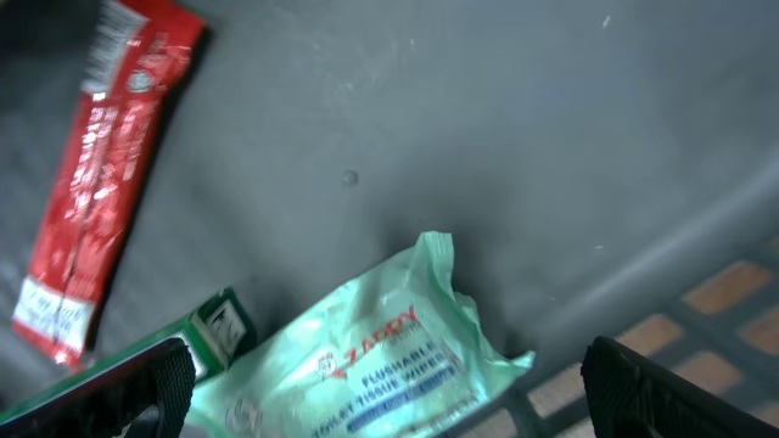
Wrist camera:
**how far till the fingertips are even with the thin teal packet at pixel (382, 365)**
About 3.8 cm.

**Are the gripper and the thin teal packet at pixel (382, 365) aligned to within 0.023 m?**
No.

